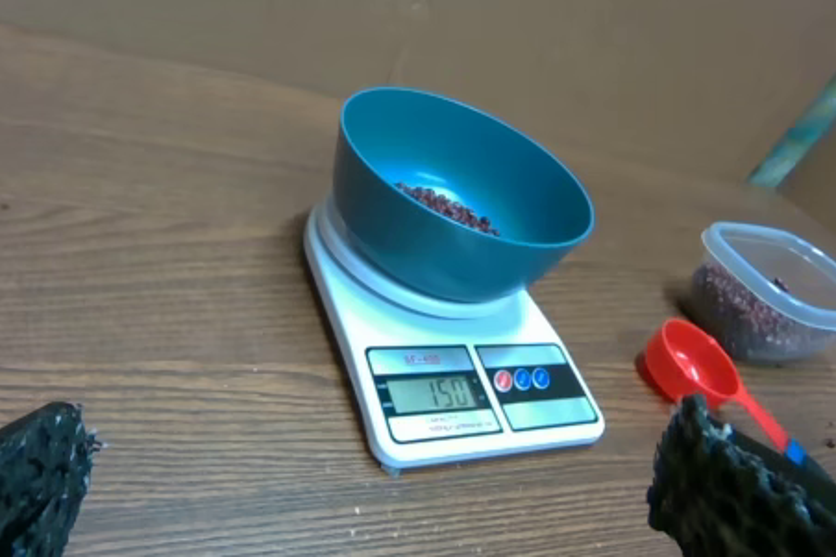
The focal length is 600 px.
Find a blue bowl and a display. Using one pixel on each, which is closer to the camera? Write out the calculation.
Blue bowl: pixel (420, 141), depth ≈ 44.1 cm
Display: pixel (431, 393), depth ≈ 32.0 cm
Compare the depths: 32.0 < 44.1
Closer to the camera: display
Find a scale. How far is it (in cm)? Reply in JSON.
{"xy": [468, 387], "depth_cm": 33.3}
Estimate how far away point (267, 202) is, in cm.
43.7
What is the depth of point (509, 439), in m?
0.318
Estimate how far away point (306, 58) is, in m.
0.616
